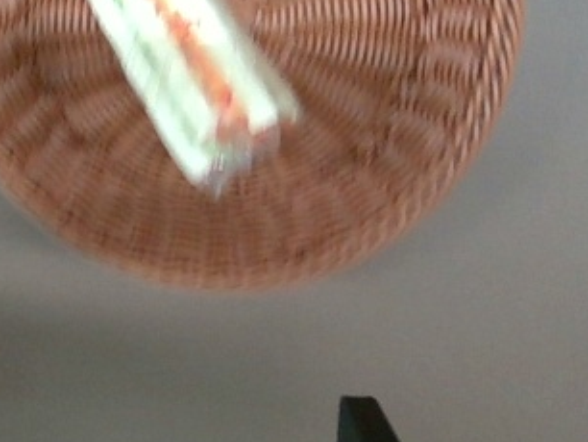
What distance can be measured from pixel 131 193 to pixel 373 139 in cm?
14.4

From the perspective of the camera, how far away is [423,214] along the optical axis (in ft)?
1.358

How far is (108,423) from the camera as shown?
1.714ft

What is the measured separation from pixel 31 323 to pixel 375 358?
0.231 meters

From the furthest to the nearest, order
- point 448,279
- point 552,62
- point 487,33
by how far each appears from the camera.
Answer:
point 448,279 > point 552,62 > point 487,33

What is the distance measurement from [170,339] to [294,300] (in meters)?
0.087

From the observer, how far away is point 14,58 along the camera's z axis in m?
0.394

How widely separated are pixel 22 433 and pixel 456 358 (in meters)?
0.305

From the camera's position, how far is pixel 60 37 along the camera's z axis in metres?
0.401

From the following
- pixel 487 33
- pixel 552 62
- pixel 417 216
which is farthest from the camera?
pixel 552 62

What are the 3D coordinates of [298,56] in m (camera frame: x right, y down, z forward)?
(0.002, -0.092, 0.417)

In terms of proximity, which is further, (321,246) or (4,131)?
(321,246)

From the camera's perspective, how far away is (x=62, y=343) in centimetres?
49.3

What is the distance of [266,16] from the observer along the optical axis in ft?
1.333

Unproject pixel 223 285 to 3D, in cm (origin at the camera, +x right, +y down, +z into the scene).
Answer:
(-4.0, 3.6, 42.3)

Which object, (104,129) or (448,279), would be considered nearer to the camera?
(104,129)

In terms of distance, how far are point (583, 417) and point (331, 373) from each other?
0.173 meters

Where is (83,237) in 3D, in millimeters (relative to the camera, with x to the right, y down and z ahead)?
(-118, 9, 407)

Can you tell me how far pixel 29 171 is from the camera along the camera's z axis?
39.9 centimetres

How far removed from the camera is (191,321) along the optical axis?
0.495m

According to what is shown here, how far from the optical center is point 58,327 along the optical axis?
19.24 inches

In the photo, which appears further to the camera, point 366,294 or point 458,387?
point 458,387

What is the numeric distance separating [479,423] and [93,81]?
1.140 feet
